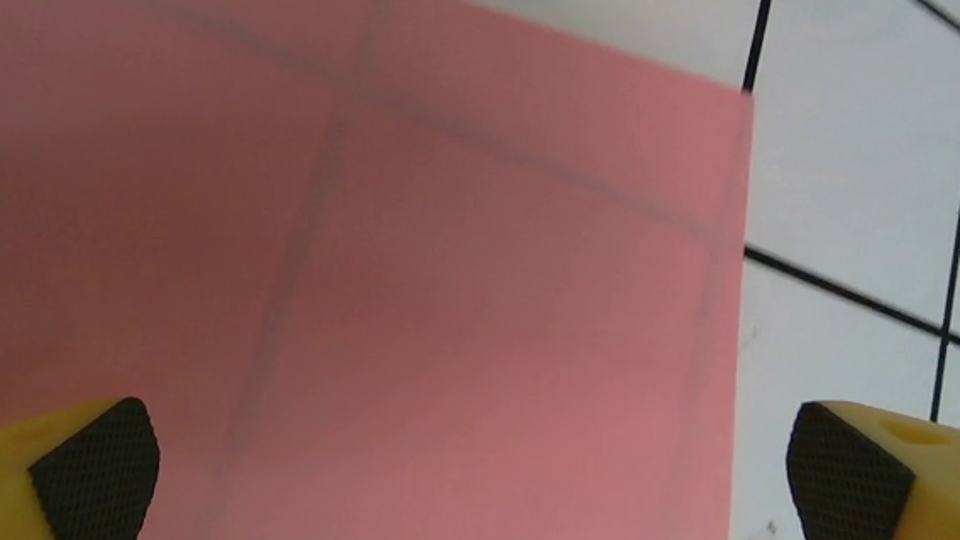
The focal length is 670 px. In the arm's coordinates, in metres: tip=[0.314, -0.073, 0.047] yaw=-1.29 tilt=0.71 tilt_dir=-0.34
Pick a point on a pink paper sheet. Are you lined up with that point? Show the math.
Pink paper sheet: at (395, 241)
Going straight down, the gripper lands at: (377, 381)
Gap right in the picture ~ 0.004 m
Gap up in the picture ~ 0.027 m
Picture right, in the arm's axes = (cos(yaw), sin(yaw)) = (cos(-1.29), sin(-1.29)) = (0.277, -0.961)
Picture up, in the arm's axes = (-sin(yaw), cos(yaw)) = (0.961, 0.277)
Move = gap right * picture right + gap up * picture up = 0.004 * (0.277, -0.961) + 0.027 * (0.961, 0.277) = (0.027, 0.004) m
Goal = tip + move = (0.314, -0.073) + (0.027, 0.004) = (0.341, -0.069) m
Length of the move = sqrt(0.027**2 + 0.004**2) = 0.027 m
Lined up (within 0.02 m)? 0.027 >= 0.02, so no
